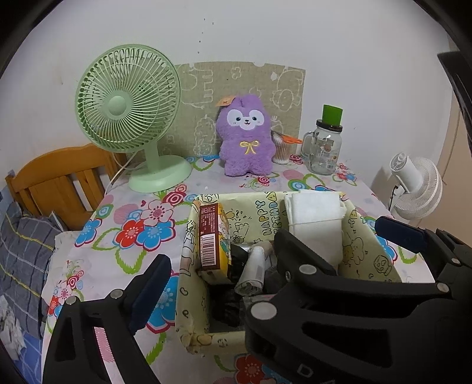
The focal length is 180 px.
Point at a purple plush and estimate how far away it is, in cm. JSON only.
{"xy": [246, 137], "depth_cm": 39.6}
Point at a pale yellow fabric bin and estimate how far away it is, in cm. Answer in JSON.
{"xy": [184, 265], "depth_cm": 13.2}
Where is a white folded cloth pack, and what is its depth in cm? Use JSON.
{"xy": [314, 218], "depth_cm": 17.9}
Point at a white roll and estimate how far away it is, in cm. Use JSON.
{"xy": [253, 271], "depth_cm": 17.0}
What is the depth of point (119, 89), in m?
0.202
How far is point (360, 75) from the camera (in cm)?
38.2
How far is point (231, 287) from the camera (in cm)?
18.0
